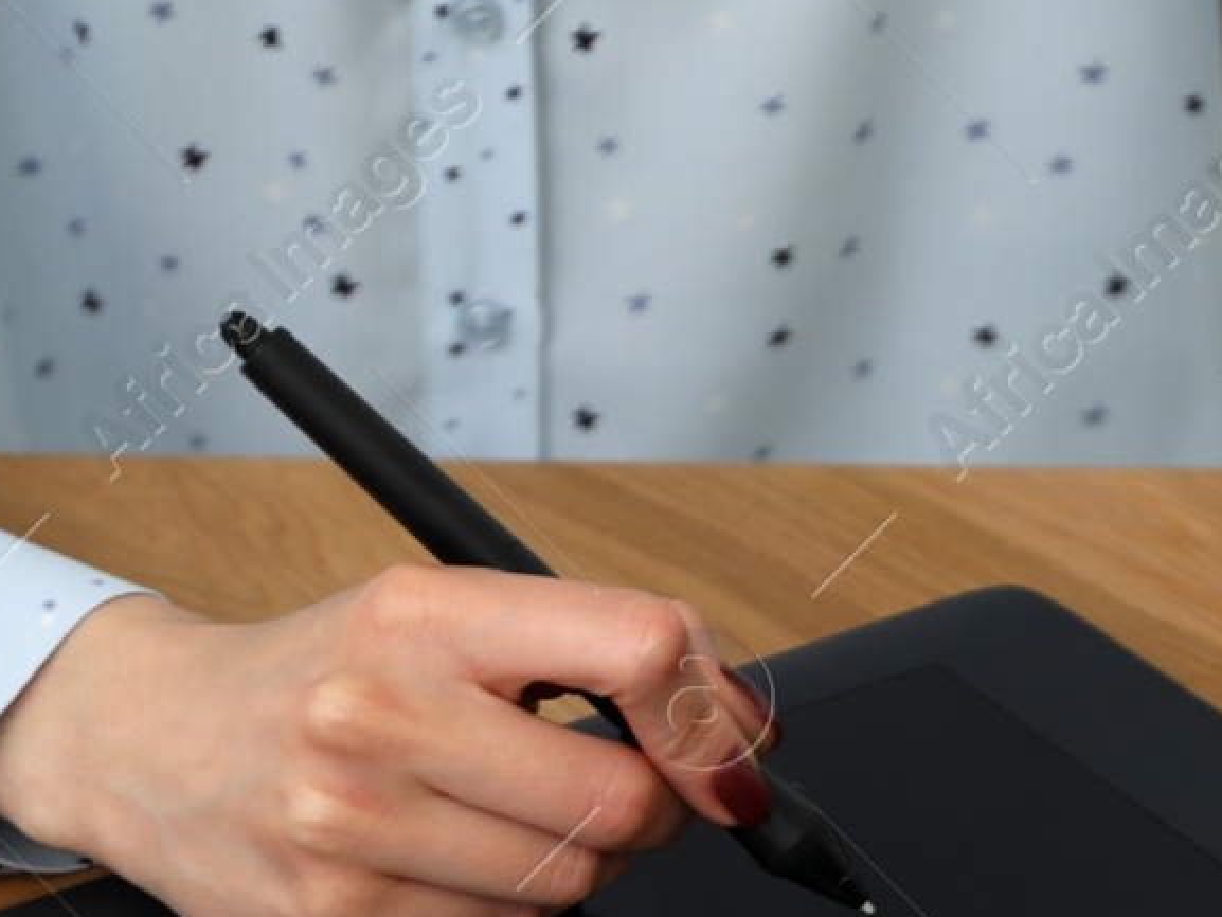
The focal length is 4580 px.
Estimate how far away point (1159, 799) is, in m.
0.88
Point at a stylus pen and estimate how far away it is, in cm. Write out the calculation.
Location: (494, 551)
Edge pixels: (223, 320), (873, 909)
Size in pixels = sqrt((873 - 223)**2 + (909 - 320)**2) = 877 px
Physical size ~ 16.6 cm
Depth = focal length * physical size / size in pixels = 4580 * 16.6 / 877 = 86.7 cm
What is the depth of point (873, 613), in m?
0.95
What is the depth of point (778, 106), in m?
1.15
